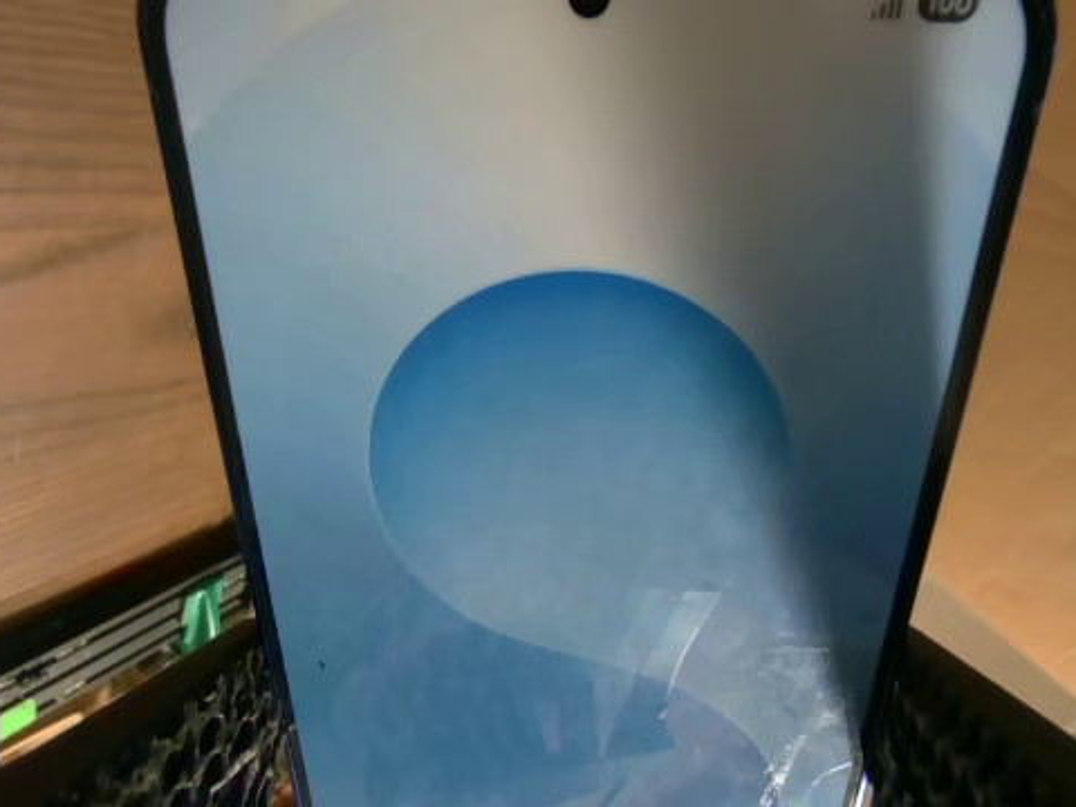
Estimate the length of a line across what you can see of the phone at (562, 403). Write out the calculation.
Real size ≈ 7.8 cm
Edges: (216, 403), (962, 403)
Apparent size = 962 - 216 = 746 px
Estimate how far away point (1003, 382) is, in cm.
74.3
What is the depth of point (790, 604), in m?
0.083
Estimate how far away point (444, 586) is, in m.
0.084
